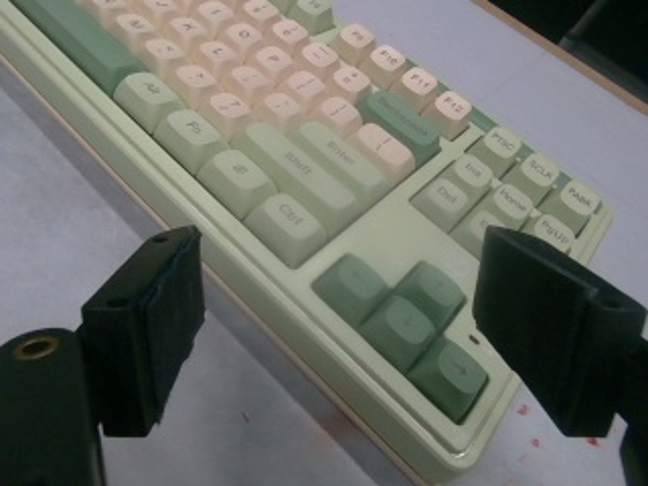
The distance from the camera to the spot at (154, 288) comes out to 7 centimeters.
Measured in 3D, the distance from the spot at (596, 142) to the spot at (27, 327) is 35 centimeters.
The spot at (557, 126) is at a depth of 31 centimeters.
